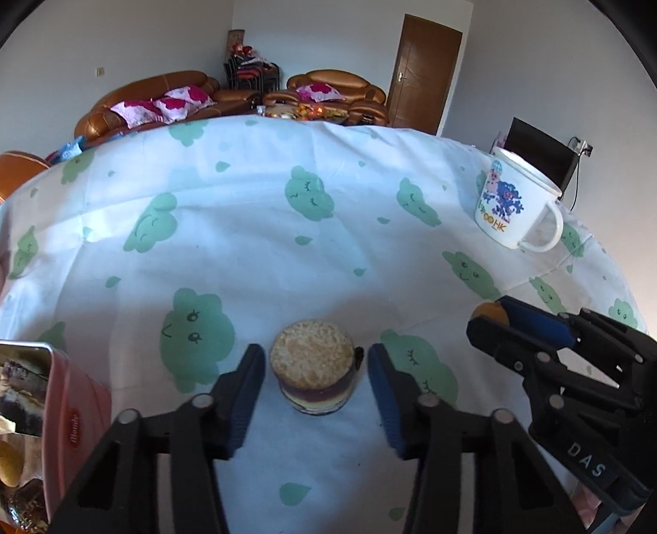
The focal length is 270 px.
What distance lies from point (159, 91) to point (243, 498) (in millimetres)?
3056

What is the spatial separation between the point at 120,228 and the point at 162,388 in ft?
0.52

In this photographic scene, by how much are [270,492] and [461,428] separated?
0.273 feet

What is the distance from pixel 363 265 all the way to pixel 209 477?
0.546ft

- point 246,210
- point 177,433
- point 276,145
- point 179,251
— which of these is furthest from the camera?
point 276,145

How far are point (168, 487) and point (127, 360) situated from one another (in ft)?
0.24

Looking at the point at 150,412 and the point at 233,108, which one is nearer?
the point at 150,412

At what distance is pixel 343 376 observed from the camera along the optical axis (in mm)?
95

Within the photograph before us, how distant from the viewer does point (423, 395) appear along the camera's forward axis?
0.250ft

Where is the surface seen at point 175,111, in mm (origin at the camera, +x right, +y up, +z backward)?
(-1325, 1414, -1740)

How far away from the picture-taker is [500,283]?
206mm

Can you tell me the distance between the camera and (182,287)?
0.15 m

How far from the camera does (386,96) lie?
3.27 meters

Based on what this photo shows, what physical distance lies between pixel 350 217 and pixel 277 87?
404.7cm

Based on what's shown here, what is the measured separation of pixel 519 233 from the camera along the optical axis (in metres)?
0.24

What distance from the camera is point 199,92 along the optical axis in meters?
2.13

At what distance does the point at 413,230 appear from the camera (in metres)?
0.24

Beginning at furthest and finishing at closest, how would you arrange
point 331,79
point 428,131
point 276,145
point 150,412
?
point 428,131, point 331,79, point 276,145, point 150,412

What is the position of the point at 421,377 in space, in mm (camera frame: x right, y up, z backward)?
(53, -62, -133)

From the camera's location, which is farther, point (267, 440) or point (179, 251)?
point (179, 251)

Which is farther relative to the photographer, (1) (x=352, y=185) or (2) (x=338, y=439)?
(1) (x=352, y=185)

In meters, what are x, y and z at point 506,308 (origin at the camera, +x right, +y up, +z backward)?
(0.108, -0.023, -0.130)

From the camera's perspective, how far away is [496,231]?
0.26m
